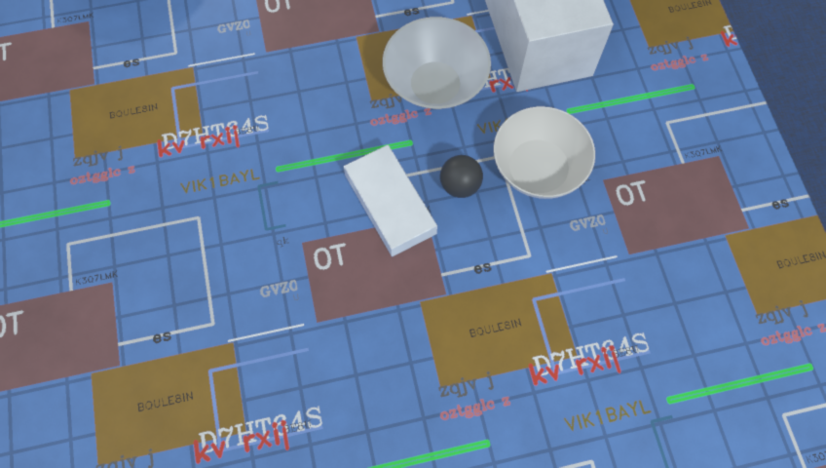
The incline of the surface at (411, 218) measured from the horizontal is 0 degrees.
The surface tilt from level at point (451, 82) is 0 degrees.
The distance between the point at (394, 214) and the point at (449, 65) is 17.7 centimeters.
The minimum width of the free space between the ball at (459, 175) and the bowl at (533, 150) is 1.4 centimeters.
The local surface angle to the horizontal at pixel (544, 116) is 67 degrees.
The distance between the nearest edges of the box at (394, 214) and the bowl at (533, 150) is 7.4 centimeters.
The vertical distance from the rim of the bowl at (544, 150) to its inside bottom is 3.1 centimeters.
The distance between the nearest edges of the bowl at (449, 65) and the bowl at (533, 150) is 3.7 centimeters.
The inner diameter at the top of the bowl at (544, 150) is 9.0 centimeters.
